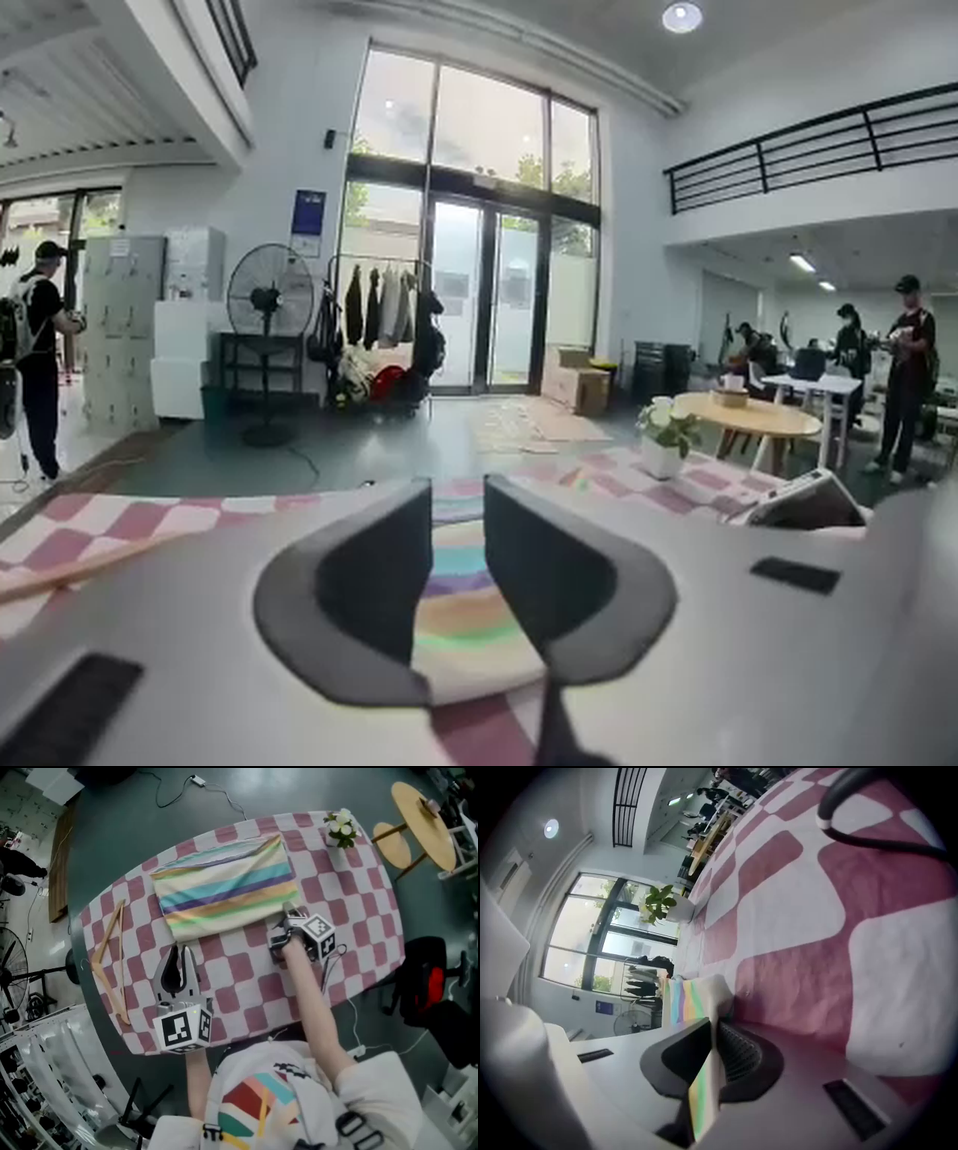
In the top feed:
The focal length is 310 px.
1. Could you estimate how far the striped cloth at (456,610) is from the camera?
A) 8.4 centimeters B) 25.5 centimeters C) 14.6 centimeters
B
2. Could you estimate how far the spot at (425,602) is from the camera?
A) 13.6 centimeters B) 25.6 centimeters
B
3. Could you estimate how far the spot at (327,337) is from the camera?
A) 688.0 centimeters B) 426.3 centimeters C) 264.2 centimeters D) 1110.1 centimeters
C
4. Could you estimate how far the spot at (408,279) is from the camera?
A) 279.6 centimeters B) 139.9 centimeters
A
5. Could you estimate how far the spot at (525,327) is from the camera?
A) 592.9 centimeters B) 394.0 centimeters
B
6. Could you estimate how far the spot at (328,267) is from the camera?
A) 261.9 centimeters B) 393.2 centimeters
A
